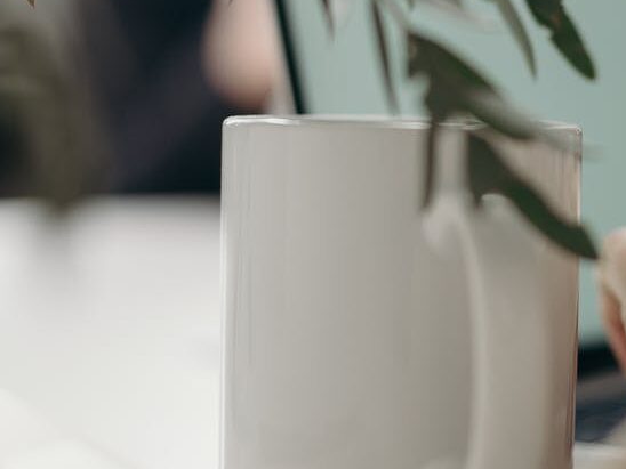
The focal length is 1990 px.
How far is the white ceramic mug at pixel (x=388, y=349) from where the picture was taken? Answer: approximately 17.2in
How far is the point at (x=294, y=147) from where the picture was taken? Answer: approximately 17.1in
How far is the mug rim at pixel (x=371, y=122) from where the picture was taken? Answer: approximately 17.1in
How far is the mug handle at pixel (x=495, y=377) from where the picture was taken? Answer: approximately 16.7in
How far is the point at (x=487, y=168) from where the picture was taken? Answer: approximately 13.7in
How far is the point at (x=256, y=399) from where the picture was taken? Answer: approximately 17.7in
